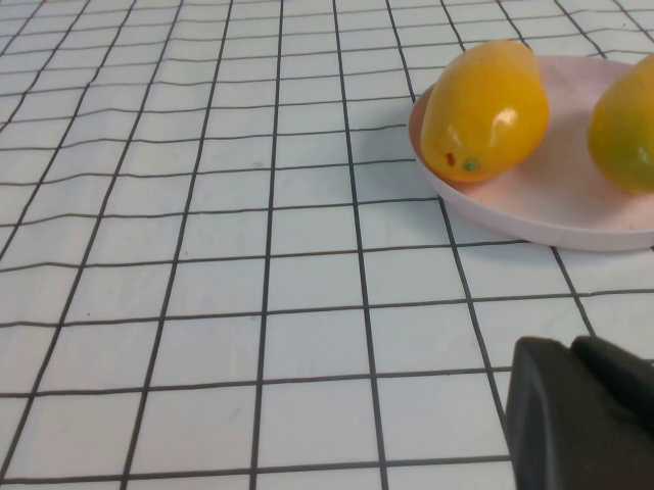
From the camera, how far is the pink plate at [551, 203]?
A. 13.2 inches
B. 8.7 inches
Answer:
A. 13.2 inches
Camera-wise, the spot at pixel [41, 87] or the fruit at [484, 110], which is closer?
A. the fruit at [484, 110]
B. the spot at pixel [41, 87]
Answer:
A. the fruit at [484, 110]
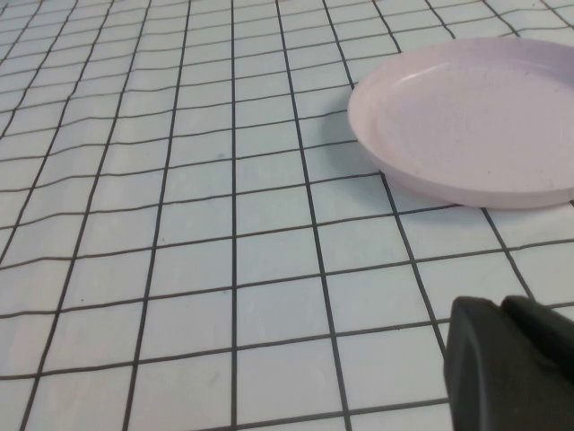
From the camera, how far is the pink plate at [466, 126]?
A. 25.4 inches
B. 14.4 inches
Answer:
B. 14.4 inches
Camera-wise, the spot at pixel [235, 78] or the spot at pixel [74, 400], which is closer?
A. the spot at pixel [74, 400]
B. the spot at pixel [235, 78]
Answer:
A. the spot at pixel [74, 400]
